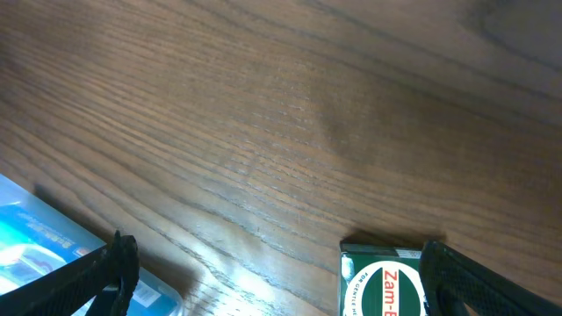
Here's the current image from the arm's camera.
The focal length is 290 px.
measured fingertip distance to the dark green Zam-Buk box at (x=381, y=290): 12 cm
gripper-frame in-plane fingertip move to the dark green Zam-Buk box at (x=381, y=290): right: 7 cm, then down: 8 cm
